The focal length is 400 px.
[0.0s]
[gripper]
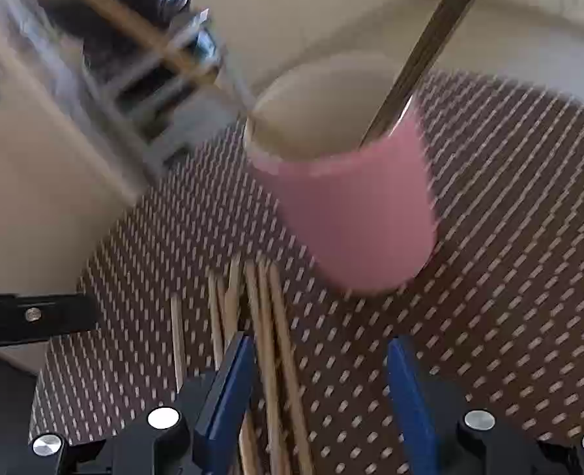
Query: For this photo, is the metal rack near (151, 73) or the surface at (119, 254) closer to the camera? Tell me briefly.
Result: Closer: the surface at (119, 254)
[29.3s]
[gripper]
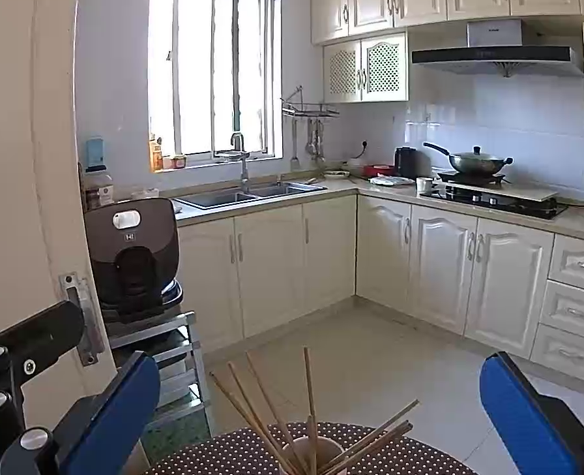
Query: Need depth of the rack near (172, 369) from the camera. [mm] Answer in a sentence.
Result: It's about 1111 millimeters away.
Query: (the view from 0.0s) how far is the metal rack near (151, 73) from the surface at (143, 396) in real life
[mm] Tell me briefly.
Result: Best guess: 746 millimeters.
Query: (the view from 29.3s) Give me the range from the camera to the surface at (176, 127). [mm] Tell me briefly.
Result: Close to 2252 millimeters.
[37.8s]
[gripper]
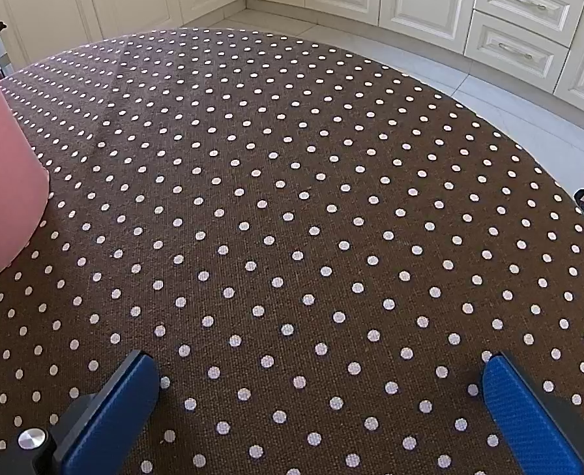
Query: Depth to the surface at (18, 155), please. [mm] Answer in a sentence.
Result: It's 143 millimeters away.
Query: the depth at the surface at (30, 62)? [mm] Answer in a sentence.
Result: The camera is 1164 millimeters from the surface at (30, 62).
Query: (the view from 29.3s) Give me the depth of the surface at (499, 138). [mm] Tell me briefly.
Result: 2041 millimeters.
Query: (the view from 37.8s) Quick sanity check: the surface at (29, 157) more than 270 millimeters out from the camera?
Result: no
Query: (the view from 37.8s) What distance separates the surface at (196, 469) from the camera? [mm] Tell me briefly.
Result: Roughly 102 millimeters.
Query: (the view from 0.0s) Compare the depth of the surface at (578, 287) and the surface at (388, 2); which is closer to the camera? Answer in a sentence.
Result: The surface at (578, 287) is closer to the camera.
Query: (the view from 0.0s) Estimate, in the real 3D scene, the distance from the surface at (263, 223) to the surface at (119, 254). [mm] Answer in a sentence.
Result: I get 143 millimeters.
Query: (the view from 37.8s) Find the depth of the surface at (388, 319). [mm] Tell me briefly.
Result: About 130 millimeters.
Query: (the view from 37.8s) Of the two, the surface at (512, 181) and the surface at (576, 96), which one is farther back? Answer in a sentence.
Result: The surface at (576, 96) sits farther back.
